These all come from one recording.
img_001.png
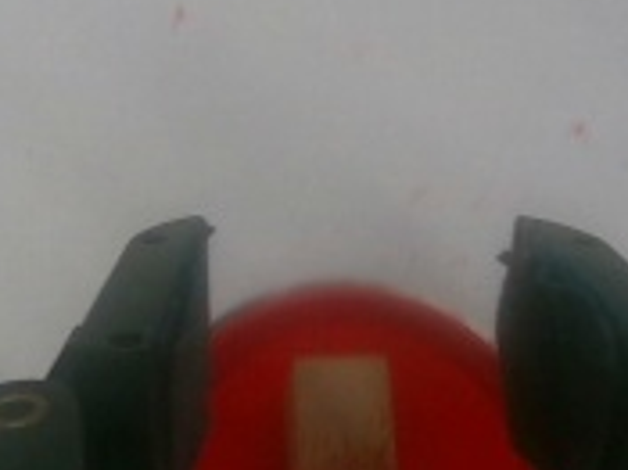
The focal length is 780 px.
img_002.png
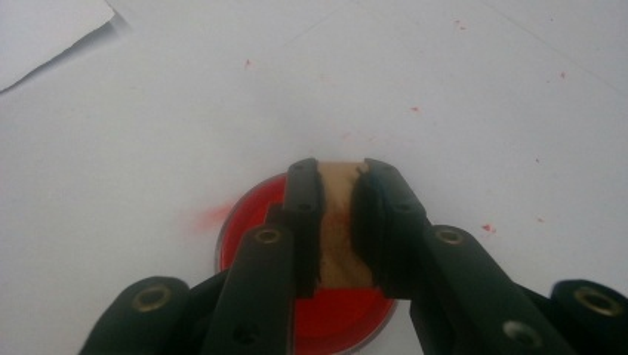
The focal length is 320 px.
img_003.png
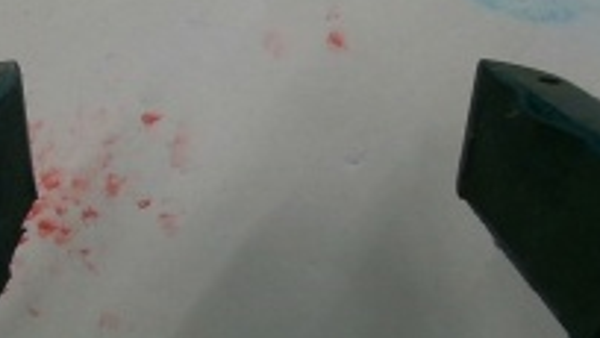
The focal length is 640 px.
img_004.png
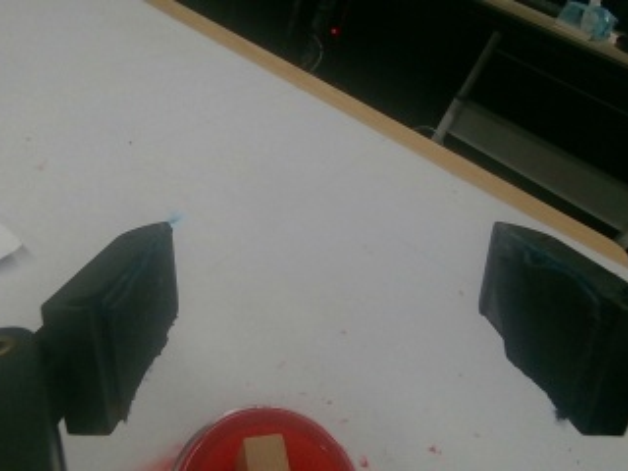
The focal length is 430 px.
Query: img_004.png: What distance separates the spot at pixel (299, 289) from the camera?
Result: 26.5 cm
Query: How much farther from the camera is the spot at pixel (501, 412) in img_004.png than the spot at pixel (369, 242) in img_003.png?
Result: 12.1 cm
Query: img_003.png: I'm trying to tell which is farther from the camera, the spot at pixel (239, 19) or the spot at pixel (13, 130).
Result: The spot at pixel (239, 19)
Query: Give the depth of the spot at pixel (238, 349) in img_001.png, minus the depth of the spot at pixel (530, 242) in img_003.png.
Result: 5.0 cm
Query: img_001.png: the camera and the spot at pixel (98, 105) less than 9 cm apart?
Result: No
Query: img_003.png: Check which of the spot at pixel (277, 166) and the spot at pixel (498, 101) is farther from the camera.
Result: The spot at pixel (277, 166)
